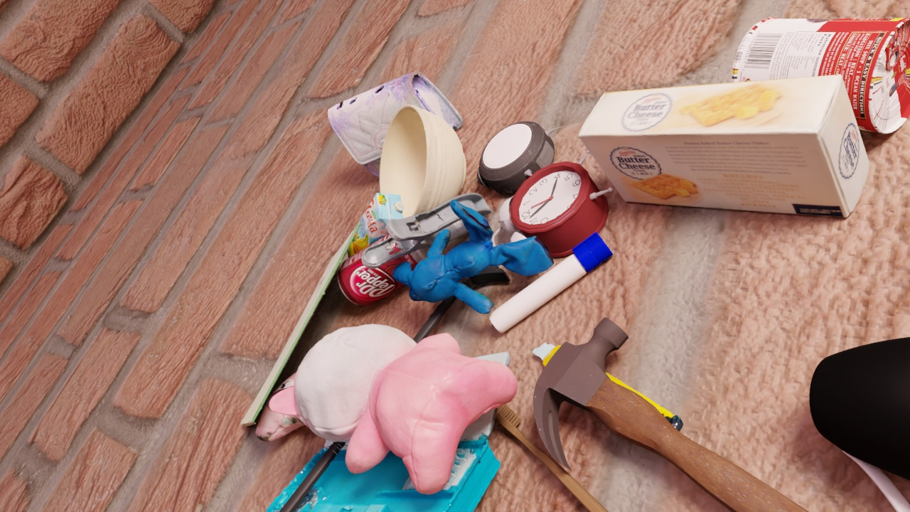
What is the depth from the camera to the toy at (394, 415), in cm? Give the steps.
Opposite edges: (304, 359), (451, 473)
Physical size across the line of sight ~ 16.2 cm
Size in the image = sqrt((451 - 304)**2 + (473 - 359)**2) = 186 px
Focal length ~ 650 px
Depth = focal length * physical size / size in the image = 650 * 16.2 / 186 = 56.6 cm
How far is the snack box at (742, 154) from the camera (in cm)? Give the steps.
Opposite edges: (584, 145), (865, 147)
Physical size across the line of sight ~ 23.8 cm
Size in the image = sqrt((865 - 584)**2 + (147 - 145)**2) = 281 px
Depth = focal length * physical size / size in the image = 650 * 23.8 / 281 = 55.1 cm
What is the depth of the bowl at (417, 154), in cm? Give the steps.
Opposite edges: (412, 105), (412, 216)
Physical size across the line of sight ~ 13.9 cm
Size in the image = 216 - 105 = 111 px
Depth = focal length * physical size / size in the image = 650 * 13.9 / 111 = 81.4 cm
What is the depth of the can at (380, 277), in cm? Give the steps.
Opposite edges: (342, 293), (425, 244)
Physical size across the line of sight ~ 11.6 cm
Size in the image = sqrt((425 - 342)**2 + (293 - 244)**2) = 96 px
Depth = focal length * physical size / size in the image = 650 * 11.6 / 96 = 78.5 cm
